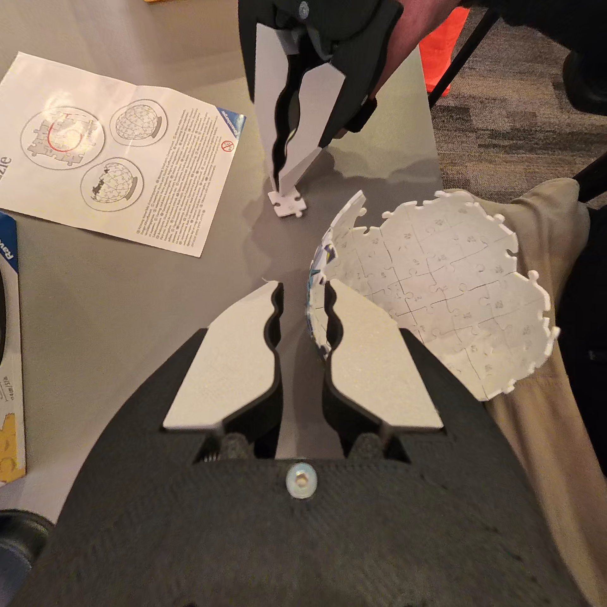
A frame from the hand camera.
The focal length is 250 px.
Prompt: distance from camera to the box at (8,328)?
Response: approximately 17.8 cm

Prompt: Let me check the distance from the unfolded instruction sheet at (125,154) to the tabletop at (131,312).
Response: approximately 14.1 cm

Prompt: How far is the unfolded instruction sheet at (125,154) from where the picture was taken?
Response: approximately 22.3 cm

Prompt: If I'm looking through this camera, how far away is the tan trouser leg at (542,460)?
Response: approximately 21.9 cm

Prompt: Along the optical axis, what's the offset from the tabletop at (131,312) to the spot at (516,34)?
Response: approximately 114.0 cm

Prompt: How far is the tan trouser leg at (542,460) located from the spot at (215,151)?
Response: approximately 39.7 cm

Prompt: Is the half-built puzzle ball at (443,295) nearer the camera than the spot at (220,184), or is it the reverse?
Response: the half-built puzzle ball at (443,295)

Prompt: Is the spot at (590,205) further away from the camera than the spot at (309,41)?
Response: yes

